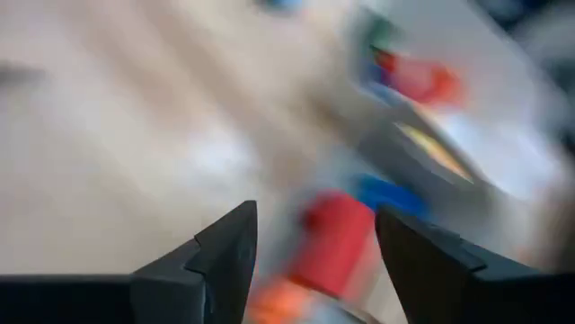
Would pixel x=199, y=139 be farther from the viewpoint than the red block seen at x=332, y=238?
Yes
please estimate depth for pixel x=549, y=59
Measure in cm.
41.7 centimeters from the camera.
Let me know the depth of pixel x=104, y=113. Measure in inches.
It's about 8.2 inches away.
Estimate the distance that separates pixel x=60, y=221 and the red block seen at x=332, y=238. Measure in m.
roughly 0.174 meters
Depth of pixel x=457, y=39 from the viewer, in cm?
Approximately 28.7 centimeters.
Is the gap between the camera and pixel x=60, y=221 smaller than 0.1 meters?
No
